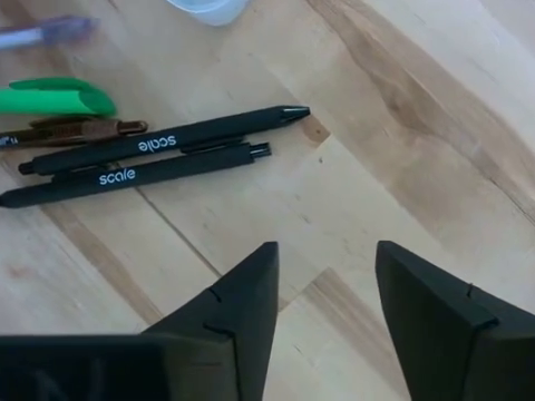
Turn this photo 90° to the right: does the brown pen located at x=61, y=131 end up below or above the dark pen located at x=212, y=131?
above
Turning the photo upside down by flipping it top to bottom, on which side would the green pen located at x=56, y=96 appear, left or right?
left
In a list sorted by decreasing x-coordinate, would an object exactly at the image centre come before or after the green pen located at x=56, y=96?
before
If the gripper moves right in the camera's view, relative to the dark pen located at x=212, y=131 is it heading away from it or toward it?
away from it
Which way should the gripper drift, right or left, to steer clear of the brown pen located at x=61, y=131?
right
Gust hitting the pale purple pen located at x=54, y=31 on its outward-facing side: would it move left or right in the photo?
right
